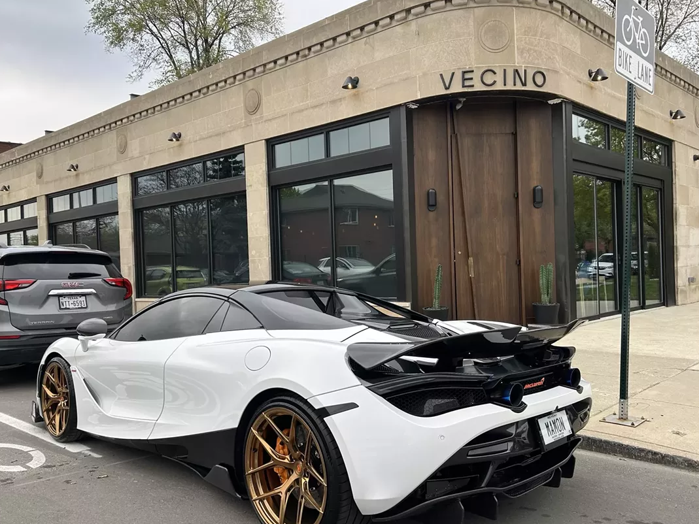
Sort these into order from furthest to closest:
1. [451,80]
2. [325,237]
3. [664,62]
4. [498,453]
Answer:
[664,62]
[325,237]
[451,80]
[498,453]

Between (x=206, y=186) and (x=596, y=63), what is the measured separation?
876 centimetres

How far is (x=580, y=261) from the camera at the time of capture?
11030 millimetres

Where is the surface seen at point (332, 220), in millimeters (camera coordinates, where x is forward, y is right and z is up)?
(11509, -326, 792)

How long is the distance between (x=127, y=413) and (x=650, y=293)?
13359mm

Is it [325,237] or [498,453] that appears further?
[325,237]

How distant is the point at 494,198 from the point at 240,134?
5965 mm

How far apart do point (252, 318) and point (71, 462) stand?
2.11 meters

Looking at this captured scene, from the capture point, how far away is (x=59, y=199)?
20.2 metres

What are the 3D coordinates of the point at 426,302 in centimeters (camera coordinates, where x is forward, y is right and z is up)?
(1030, 131, -70)

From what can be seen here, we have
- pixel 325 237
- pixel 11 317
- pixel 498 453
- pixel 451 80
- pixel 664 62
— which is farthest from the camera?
pixel 664 62

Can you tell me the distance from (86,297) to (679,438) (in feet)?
22.2

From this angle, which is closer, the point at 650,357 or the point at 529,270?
the point at 650,357

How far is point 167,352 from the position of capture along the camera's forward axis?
4.02 m

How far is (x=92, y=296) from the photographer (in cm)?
777

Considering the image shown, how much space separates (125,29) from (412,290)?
2778 centimetres

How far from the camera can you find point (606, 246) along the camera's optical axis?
12.1 m

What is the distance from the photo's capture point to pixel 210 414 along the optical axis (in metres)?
3.55

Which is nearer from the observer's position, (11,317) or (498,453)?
(498,453)

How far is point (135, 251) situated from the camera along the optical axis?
16632mm

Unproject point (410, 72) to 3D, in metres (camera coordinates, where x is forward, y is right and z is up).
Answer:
(10.22, 1.02, 3.19)

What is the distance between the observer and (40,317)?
731 cm

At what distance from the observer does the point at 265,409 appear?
3221 millimetres
